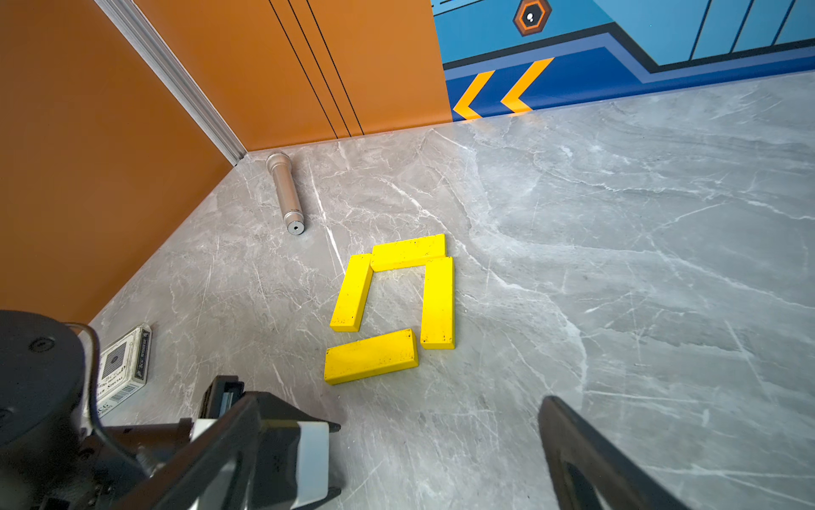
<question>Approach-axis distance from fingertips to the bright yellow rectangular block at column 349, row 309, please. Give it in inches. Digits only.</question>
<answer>7.4</answer>
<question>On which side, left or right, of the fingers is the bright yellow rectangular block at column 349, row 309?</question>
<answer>left</answer>
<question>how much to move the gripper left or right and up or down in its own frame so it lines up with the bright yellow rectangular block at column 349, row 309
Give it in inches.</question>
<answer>left 2.2 and down 4.2</answer>
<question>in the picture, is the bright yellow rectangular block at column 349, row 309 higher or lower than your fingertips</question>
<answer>higher</answer>
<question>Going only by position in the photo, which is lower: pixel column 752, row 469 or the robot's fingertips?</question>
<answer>pixel column 752, row 469</answer>
